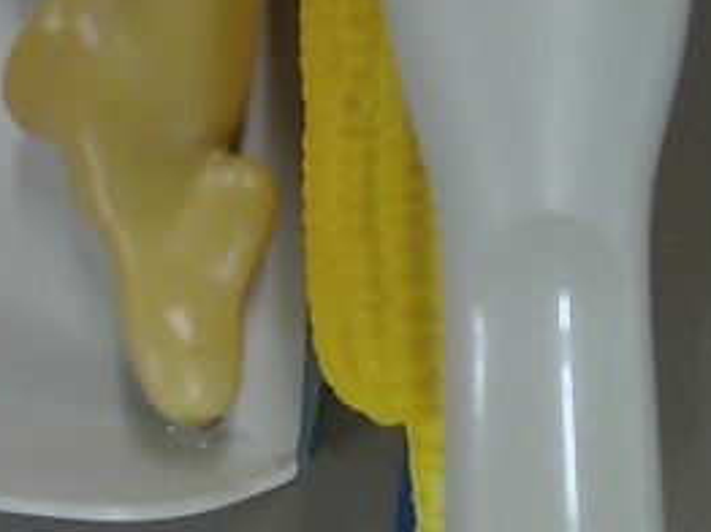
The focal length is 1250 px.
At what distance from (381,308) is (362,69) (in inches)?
1.37

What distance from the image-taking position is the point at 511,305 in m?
0.135

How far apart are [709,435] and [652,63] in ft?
0.387

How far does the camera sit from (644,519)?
132 mm

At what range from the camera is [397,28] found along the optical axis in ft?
0.488

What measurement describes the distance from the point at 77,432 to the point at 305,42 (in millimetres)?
105

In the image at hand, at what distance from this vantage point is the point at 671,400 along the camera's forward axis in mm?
239

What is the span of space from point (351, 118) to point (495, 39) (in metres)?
0.050

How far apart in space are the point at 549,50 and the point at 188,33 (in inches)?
3.89

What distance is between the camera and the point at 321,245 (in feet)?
0.635

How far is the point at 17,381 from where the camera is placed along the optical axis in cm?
26.8

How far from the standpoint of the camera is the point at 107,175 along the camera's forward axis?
0.232 metres

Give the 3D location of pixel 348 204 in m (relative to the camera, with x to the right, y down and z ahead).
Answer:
(-0.001, -0.009, 0.187)

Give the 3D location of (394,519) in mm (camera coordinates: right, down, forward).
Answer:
(8, 52, 255)

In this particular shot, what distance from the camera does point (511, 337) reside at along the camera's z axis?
5.31 inches

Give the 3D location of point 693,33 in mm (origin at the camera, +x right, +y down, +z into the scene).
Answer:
(63, -43, 231)

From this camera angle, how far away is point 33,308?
26.6cm
